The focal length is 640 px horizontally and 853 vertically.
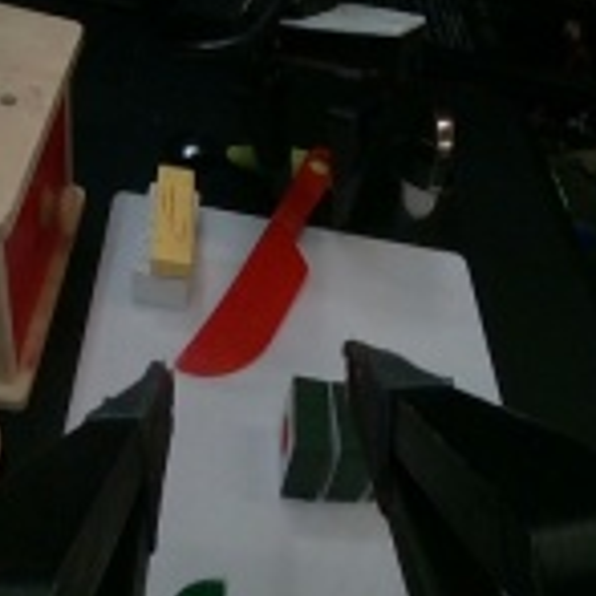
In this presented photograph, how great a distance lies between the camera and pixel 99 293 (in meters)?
0.42

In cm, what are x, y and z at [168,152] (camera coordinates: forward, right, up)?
(53.3, -11.1, 9.3)

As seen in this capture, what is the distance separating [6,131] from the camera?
0.33 metres

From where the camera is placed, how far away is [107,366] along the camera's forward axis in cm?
39.3

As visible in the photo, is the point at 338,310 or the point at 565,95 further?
the point at 565,95

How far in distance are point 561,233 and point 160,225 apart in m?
0.36

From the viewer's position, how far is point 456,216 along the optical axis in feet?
1.83

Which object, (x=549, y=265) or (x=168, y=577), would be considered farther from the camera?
(x=549, y=265)

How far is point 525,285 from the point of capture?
526 mm

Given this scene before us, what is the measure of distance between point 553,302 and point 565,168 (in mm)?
334

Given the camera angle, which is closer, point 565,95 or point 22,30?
point 22,30

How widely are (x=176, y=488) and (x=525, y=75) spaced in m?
0.52

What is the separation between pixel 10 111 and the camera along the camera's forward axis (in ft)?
1.10

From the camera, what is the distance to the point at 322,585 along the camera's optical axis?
347 millimetres

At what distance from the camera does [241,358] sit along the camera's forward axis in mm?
418

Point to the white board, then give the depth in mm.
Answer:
(480, 326), 487 mm

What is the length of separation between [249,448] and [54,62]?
0.21 metres

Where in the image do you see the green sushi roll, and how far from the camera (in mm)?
[318, 435], 348 mm

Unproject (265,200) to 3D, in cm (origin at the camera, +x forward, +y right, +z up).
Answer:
(52.1, -2.7, 6.0)
